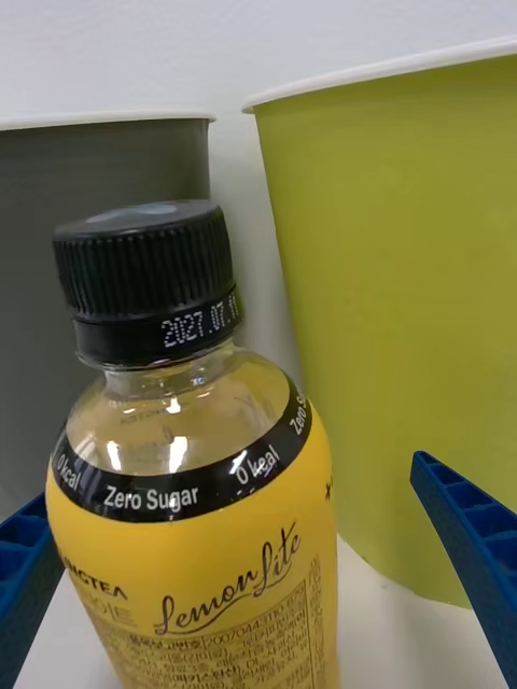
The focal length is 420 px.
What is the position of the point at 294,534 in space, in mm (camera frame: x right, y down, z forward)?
(7, 35, 77)

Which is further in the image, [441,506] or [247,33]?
[247,33]

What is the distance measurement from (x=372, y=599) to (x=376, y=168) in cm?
20.7

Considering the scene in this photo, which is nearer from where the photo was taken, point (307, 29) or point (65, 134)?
point (65, 134)

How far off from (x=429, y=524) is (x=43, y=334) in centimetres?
18.2

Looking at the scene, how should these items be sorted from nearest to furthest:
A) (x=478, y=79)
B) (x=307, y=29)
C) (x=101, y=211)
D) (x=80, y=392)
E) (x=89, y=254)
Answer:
(x=89, y=254)
(x=478, y=79)
(x=101, y=211)
(x=80, y=392)
(x=307, y=29)

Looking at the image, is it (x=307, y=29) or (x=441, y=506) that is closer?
(x=441, y=506)

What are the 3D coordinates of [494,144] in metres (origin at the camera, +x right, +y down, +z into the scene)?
(0.057, -0.048, 0.100)

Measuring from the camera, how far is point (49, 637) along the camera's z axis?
8.41 inches

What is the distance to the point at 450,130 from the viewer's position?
0.102 metres

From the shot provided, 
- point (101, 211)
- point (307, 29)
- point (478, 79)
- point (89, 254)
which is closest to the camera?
point (89, 254)

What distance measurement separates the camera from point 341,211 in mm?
133

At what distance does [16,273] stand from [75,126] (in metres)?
0.055

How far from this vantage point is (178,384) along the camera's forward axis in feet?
0.250

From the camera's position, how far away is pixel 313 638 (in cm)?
9.6

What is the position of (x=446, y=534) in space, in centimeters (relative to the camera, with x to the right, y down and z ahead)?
(5.3, 5.3, 11.8)

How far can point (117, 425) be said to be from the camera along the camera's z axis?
77 mm

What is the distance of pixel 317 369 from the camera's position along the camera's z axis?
0.192 metres

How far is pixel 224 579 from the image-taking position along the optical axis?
0.235 ft

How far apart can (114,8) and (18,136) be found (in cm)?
18.3

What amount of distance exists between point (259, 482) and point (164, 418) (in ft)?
0.067

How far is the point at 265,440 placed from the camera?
77 mm

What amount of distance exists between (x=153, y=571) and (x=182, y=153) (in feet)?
0.527
